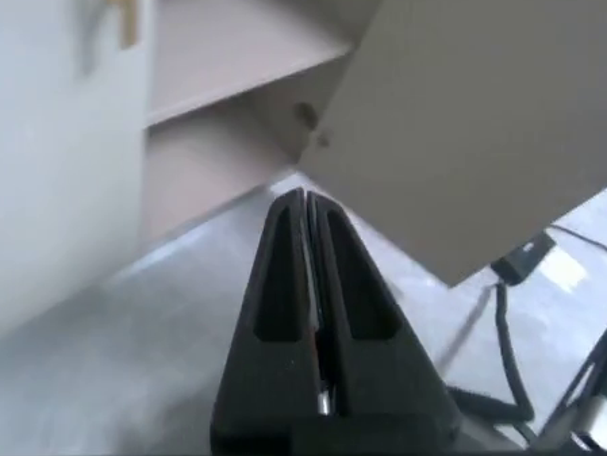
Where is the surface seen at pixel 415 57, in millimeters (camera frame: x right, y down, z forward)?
(151, -233, 608)

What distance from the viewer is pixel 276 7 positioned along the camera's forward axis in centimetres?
63.7

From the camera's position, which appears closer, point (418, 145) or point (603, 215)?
point (418, 145)

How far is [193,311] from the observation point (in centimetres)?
76.1

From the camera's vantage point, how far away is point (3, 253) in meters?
0.418

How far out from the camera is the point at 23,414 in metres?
0.584

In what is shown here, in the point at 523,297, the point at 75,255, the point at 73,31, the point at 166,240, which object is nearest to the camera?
the point at 73,31

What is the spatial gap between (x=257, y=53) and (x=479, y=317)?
77.2cm

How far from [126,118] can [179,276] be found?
0.431 meters

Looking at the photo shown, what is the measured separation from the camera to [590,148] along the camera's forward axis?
53.9 cm

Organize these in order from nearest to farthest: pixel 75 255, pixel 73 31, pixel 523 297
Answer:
pixel 73 31 < pixel 75 255 < pixel 523 297

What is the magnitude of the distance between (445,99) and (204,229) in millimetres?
482

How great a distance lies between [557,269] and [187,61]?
1.117m

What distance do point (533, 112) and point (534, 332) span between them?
696mm

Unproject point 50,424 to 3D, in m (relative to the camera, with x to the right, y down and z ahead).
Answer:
(-0.359, 0.279, 0.593)

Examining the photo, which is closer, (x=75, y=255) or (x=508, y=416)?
(x=75, y=255)

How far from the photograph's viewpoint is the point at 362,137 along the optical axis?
0.731 meters

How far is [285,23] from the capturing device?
0.625 metres

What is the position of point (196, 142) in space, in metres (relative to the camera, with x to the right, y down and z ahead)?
(-0.196, -0.155, 0.787)

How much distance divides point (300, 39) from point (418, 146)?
23.5 centimetres

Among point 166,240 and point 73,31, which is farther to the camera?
point 166,240

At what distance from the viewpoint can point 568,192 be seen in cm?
58.4

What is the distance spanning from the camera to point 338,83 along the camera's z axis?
27.82 inches
